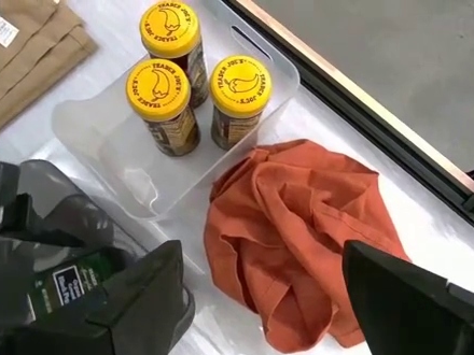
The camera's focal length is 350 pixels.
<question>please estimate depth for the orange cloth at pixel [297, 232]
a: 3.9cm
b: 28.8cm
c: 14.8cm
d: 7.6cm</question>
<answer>b</answer>
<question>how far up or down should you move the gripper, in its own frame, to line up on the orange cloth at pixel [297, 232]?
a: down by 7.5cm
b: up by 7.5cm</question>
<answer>a</answer>
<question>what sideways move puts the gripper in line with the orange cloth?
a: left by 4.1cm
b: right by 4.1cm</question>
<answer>b</answer>
